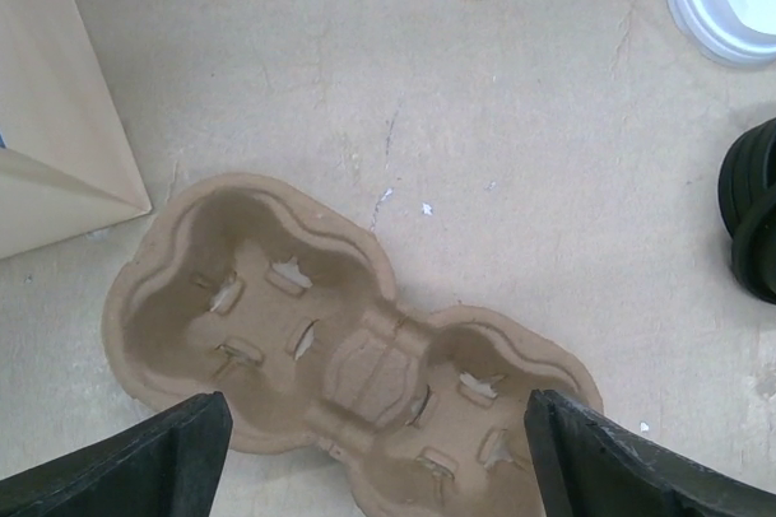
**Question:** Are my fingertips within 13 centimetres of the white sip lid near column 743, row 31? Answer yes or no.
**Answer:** No.

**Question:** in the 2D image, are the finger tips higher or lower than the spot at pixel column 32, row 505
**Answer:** Higher.

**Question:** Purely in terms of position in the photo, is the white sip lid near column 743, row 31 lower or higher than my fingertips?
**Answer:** Higher.

